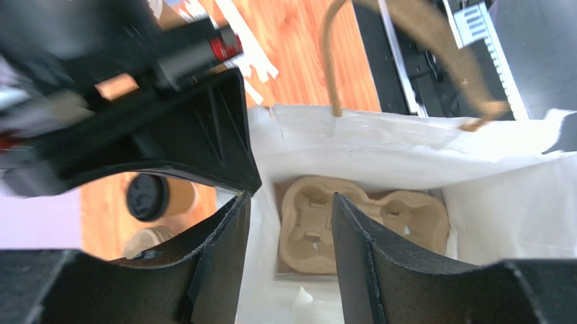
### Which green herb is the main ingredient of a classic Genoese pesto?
Basil

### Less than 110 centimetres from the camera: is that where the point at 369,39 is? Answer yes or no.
Yes

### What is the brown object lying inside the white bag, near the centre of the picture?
A molded cardboard carrier

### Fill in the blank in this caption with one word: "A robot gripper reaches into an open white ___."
Bag

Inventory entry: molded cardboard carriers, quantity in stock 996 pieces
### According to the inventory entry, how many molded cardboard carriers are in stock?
There are 996 pieces in stock.

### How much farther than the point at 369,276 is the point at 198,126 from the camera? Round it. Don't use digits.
Seven centimetres

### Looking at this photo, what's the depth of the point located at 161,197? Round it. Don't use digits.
Forty-six centimetres

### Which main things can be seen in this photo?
A white bag with a brown handle, a molded cardboard carrier, black gripper fingers, a black device and a round item with a black top are in view.

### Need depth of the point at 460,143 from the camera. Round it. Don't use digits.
Nineteen centimetres

